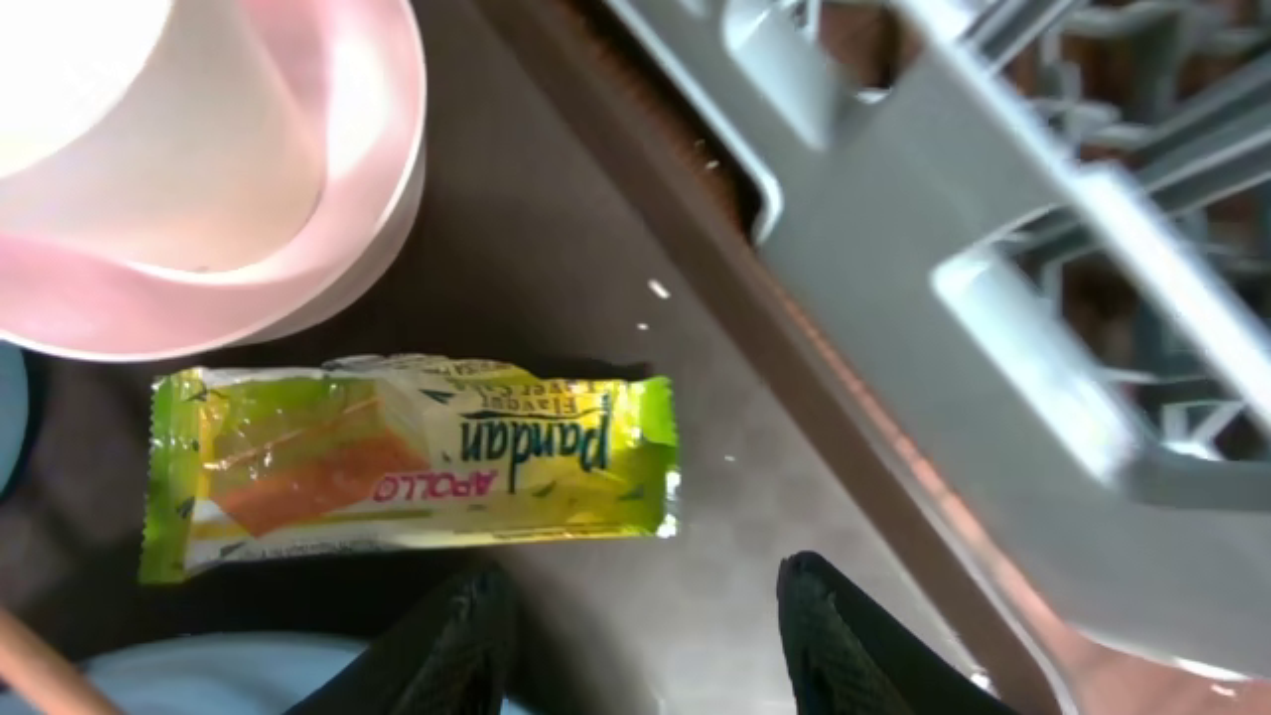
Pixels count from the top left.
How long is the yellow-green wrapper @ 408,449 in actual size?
~5.4 in

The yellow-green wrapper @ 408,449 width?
~2.0 in

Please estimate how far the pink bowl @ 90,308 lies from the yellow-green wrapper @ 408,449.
~3.0 in

